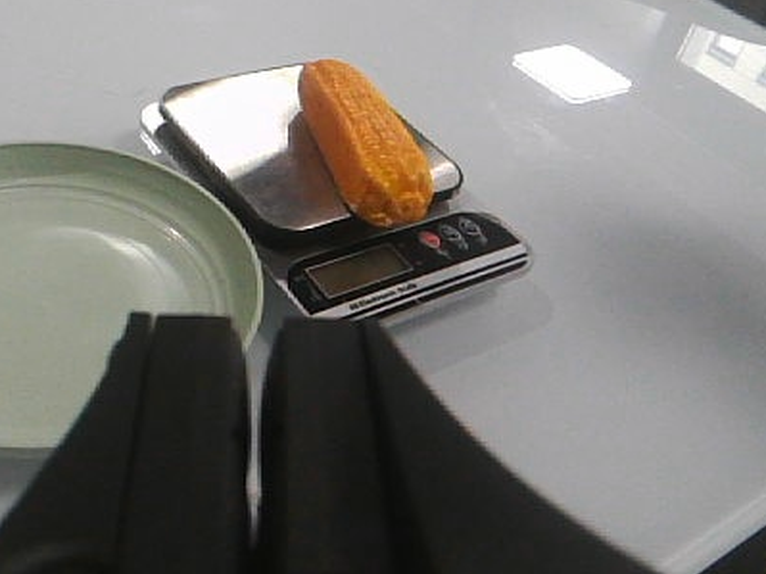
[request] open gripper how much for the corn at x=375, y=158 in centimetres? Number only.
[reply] 4.7
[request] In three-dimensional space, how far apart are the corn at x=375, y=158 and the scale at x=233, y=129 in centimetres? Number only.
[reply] 9.9
